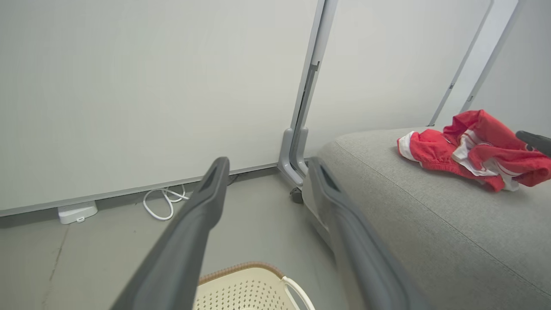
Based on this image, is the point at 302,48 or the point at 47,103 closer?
the point at 47,103

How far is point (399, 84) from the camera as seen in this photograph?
3.491 ft

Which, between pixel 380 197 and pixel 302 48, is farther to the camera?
pixel 302 48

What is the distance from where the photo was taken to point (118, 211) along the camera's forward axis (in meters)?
0.661

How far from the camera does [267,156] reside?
2.872 feet

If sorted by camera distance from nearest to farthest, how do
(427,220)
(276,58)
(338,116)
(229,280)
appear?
(427,220)
(229,280)
(276,58)
(338,116)

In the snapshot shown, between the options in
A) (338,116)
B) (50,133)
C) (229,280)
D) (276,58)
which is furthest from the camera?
(338,116)

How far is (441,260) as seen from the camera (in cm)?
33.9

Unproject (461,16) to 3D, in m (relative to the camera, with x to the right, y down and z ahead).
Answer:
(0.945, -0.683, 1.026)

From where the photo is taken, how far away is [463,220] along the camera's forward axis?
13.65 inches

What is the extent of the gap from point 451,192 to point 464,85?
1272 millimetres

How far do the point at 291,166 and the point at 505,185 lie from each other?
2.257 feet

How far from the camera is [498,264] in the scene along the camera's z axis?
29.1 centimetres

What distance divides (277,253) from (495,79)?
1466 mm

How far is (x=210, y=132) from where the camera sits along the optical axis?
0.691 m

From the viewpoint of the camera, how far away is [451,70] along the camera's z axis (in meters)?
1.252

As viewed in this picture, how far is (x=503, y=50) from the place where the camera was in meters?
1.046

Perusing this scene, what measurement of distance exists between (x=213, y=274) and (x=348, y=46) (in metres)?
0.839

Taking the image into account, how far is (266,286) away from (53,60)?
0.665 m

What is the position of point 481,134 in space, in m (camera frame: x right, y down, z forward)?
(0.399, -0.030, 0.397)

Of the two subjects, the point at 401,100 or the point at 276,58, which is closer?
the point at 276,58

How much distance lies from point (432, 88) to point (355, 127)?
2.028ft

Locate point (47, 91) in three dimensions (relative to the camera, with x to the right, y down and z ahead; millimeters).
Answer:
(-514, -130, 440)
